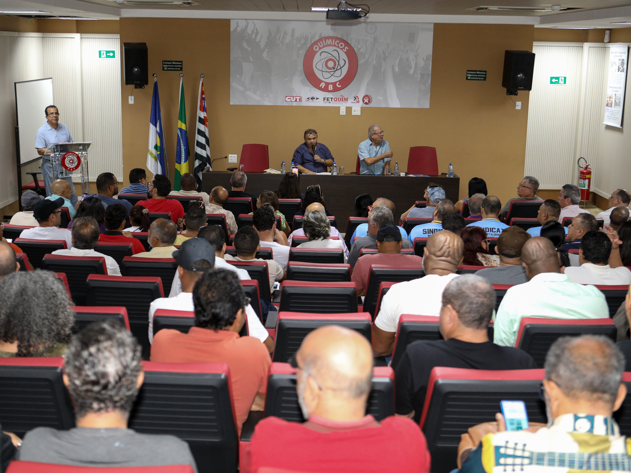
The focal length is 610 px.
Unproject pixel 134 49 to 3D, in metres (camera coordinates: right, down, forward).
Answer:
(-2.83, -2.93, 9.55)

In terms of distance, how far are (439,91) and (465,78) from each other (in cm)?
47

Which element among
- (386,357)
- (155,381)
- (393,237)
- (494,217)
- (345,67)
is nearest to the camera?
(155,381)

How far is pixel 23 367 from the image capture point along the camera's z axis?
1985 mm

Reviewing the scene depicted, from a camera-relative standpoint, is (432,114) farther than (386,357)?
Yes

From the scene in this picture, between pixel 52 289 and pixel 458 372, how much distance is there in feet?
4.92

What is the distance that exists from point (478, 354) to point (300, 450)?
39.7 inches

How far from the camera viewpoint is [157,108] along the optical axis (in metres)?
9.77

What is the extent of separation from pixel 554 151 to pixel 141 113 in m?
7.79

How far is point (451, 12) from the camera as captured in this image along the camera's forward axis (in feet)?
31.1

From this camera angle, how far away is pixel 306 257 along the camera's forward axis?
4500 mm

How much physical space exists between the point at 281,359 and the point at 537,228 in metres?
3.53

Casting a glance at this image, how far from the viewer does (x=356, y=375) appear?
157 centimetres

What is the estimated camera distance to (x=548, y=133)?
39.2ft

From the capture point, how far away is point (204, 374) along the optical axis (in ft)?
6.56

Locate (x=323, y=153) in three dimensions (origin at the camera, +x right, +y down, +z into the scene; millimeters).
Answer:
(130, -1301, 9568)

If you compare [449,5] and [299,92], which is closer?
[449,5]

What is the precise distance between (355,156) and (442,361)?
27.4ft

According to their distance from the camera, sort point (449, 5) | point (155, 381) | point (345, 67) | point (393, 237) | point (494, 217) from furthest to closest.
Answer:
point (345, 67) > point (449, 5) > point (494, 217) > point (393, 237) > point (155, 381)

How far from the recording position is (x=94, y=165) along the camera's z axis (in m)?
11.9

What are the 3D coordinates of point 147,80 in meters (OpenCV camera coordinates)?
(-2.72, -2.54, 9.91)

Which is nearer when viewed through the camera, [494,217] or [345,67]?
[494,217]

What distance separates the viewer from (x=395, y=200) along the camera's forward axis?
8.96 meters
